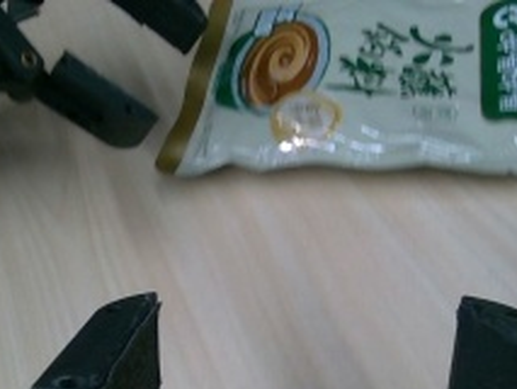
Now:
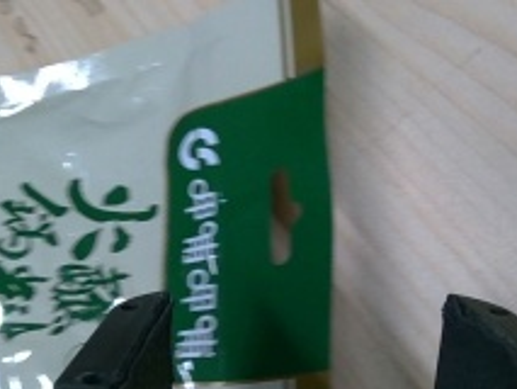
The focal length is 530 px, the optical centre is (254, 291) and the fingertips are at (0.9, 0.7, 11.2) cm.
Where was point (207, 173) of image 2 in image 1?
[514, 28]
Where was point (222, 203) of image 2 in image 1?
out of view
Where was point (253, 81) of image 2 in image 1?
out of view
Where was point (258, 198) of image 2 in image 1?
out of view
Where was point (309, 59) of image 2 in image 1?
out of view
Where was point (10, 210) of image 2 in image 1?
[369, 35]
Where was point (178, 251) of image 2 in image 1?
[492, 66]
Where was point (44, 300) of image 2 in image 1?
[394, 81]
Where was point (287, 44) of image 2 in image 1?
out of view
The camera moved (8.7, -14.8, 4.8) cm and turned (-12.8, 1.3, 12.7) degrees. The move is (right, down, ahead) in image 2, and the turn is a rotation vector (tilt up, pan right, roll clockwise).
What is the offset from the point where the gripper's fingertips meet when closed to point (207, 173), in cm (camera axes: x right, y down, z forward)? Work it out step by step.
Match in image 1: (514, 28)
Lens distortion: small
Corrected for the turn = (514, 28) rotated by (12.8, -1.3, -12.7) degrees = (453, -198)
Parallax in y = -198 - 173 = -371 px
Pixels from centre = -198 - 291 = -489 px
Depth = (focal length * move down - pixels from centre * move ahead) / parallax = (530 * (-14.8) - (-489) * 4.8) / (-371) = (-7844 - (-2347.2)) / (-371) = -5496.8 / (-371) = 14.8 cm
Right of the camera = (x - centre x) * depth / focal length = (207 - 254) * 14.8 / 530 = -1.3 cm
Down from the camera = (y - centre y) * depth / focal length = (173 - 291) * 14.8 / 530 = -3.3 cm
From the fingertips = (right, down, depth) - fingertips = (-1.3, -3.3, 14.8) - (0.9, 0.7, 11.2) = (-2.2, -4.0, 3.6) cm
Between the fingers? no
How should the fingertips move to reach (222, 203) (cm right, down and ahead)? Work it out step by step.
Match in image 1: out of view, so can't triangulate
Estimated depth ≈ 14.2 cm
Right of the camera = (x - centre x) * depth / focal length = (222 - 254) * 14.2 / 530 = -0.9 cm
Down from the camera = (y - centre y) * depth / focal length = (203 - 291) * 14.2 / 530 = -2.4 cm
From the fingertips = (right, down, depth) - fingertips = (-0.9, -2.4, 14.2) - (0.9, 0.7, 11.2) = (-1.8, -3.1, 3.0) cm
Between the fingers? no
